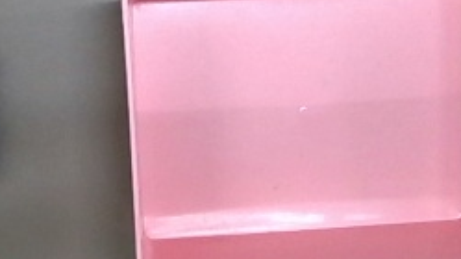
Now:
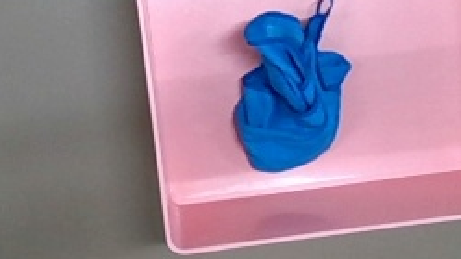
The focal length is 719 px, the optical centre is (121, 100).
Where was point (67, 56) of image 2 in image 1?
[48, 81]
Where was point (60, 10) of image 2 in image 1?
[44, 34]
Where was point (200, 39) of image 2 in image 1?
[185, 74]
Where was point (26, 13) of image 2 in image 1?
[10, 35]
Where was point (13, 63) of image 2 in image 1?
out of view
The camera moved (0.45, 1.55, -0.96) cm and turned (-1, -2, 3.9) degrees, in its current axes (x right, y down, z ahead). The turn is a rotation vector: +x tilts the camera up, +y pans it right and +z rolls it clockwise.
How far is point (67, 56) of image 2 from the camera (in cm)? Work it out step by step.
In image 1: (48, 81)
Lens distortion: small
Without the rotation = (48, 81) rotated by (1, 2, -3.9) degrees = (72, 73)
Disparity in y = 73 − 56 = 17 px
Pixels from centre = 73 − 100 = -27 px
Depth = (focal length × move down − pixels from centre × move ahead) ÷ disparity = (719 × 1.55 − (-27) × (-0.96)) ÷ 17 = (1114.45 − 25.92) ÷ 17 = 1088.53 ÷ 17 = 64.0 cm
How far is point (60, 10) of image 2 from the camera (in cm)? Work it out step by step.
In image 1: (44, 34)
Lens distortion: small
Without the rotation = (44, 34) rotated by (1, 2, -3.9) degrees = (64, 26)
Disparity in y = 26 − 10 = 16 px
Pixels from centre = 26 − 100 = -74 px
Depth = (focal length × move down − pixels from centre × move ahead) ÷ disparity = (719 × 1.55 − (-74) × (-0.96)) ÷ 16 = (1114.45 − 71.04) ÷ 16 = 1043.41 ÷ 16 = 65.2 cm
